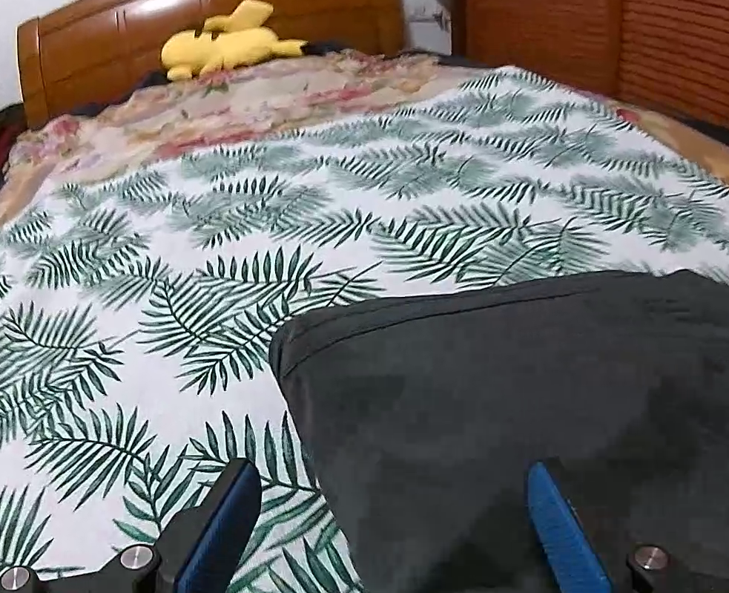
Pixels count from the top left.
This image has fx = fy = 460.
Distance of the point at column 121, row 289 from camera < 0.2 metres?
No.
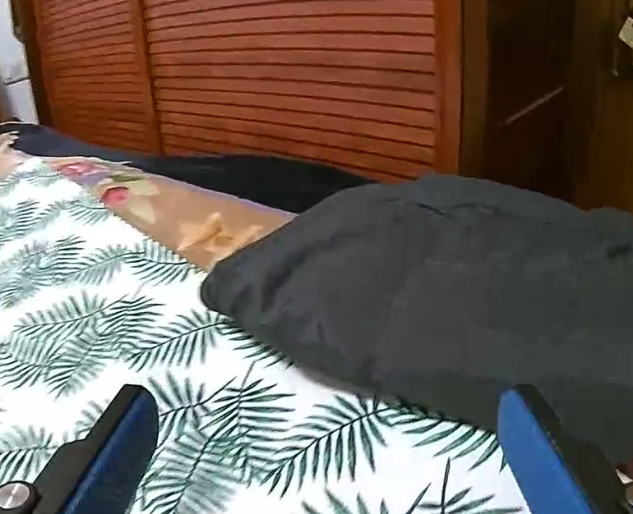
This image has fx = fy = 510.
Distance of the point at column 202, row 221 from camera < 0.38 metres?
No.
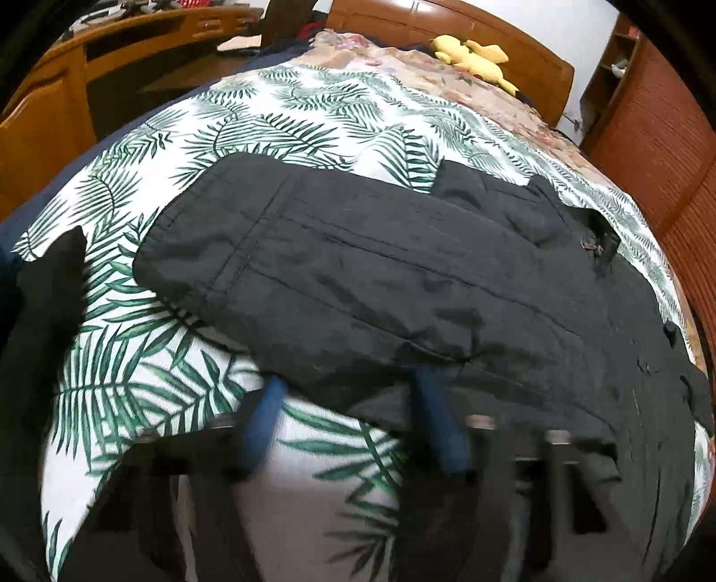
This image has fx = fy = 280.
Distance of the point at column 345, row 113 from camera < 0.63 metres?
Yes.
